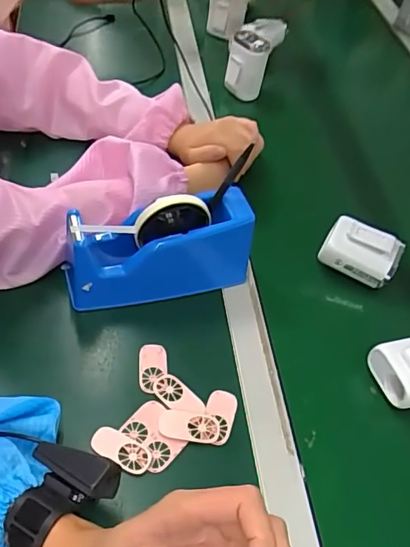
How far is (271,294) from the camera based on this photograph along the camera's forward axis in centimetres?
60.3

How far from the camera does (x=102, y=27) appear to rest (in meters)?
0.971

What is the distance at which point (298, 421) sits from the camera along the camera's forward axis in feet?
1.592

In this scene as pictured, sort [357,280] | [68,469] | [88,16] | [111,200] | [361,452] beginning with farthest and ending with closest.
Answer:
[88,16] > [357,280] > [111,200] > [361,452] > [68,469]

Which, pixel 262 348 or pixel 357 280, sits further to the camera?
pixel 357 280

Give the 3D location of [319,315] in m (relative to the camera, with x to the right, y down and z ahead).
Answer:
(0.133, 0.057, 0.608)

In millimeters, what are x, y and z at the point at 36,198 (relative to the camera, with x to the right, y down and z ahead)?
(-192, -82, 533)

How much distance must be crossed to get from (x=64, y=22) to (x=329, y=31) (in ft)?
2.084

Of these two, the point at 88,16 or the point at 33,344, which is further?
the point at 88,16

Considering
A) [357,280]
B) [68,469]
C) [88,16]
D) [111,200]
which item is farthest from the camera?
[88,16]

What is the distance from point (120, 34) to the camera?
982 mm

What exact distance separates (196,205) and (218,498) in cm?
31.8

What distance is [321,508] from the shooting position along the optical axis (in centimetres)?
46.5

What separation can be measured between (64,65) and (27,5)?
328 mm

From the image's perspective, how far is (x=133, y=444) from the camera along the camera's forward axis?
0.425 metres

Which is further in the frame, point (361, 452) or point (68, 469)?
point (361, 452)

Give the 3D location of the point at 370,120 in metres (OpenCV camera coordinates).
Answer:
(0.347, -0.319, 1.193)

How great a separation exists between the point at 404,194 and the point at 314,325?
0.581 meters

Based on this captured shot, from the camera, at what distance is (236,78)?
33.94 inches

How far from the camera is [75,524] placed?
0.297 metres

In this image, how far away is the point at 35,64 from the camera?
2.292 feet

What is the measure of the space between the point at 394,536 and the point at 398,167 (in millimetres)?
794

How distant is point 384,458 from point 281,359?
0.454ft
